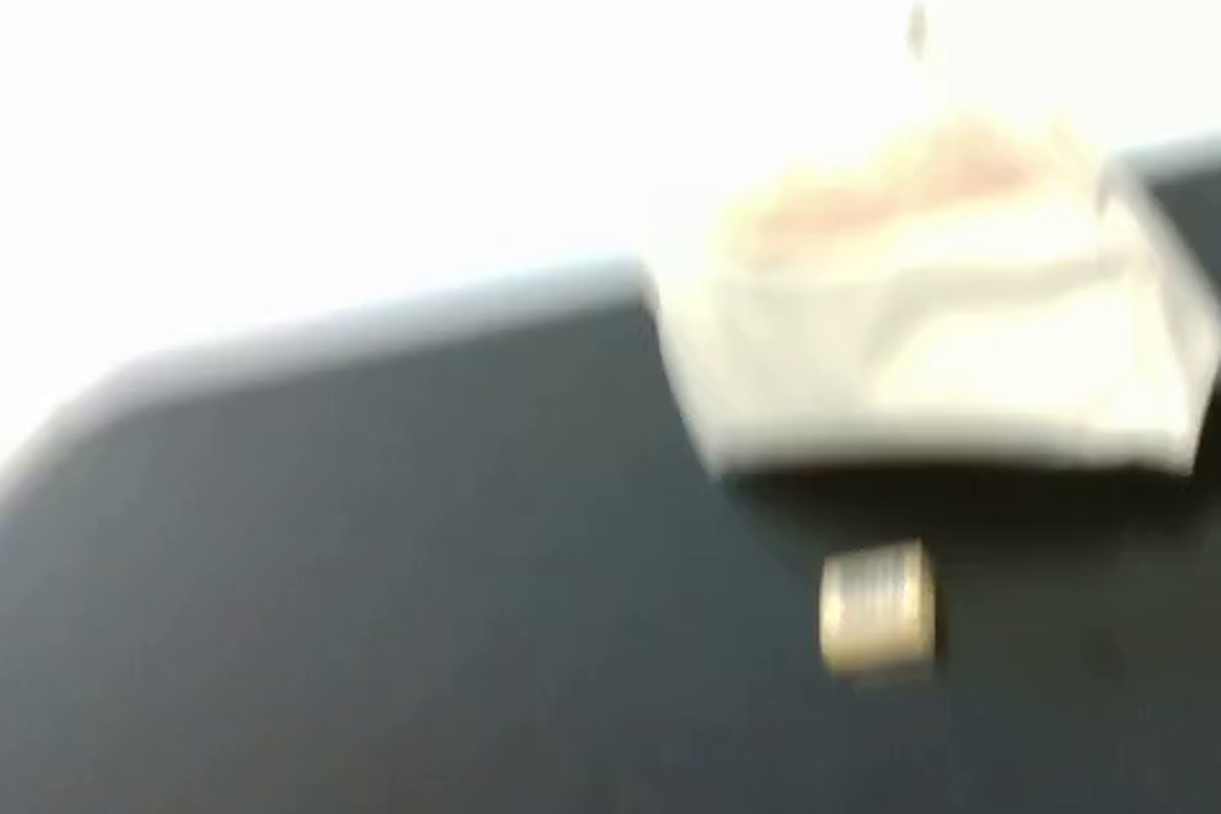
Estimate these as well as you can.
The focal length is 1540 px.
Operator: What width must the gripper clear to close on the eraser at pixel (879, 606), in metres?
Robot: 0.032 m
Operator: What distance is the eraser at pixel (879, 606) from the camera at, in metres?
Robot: 0.417 m
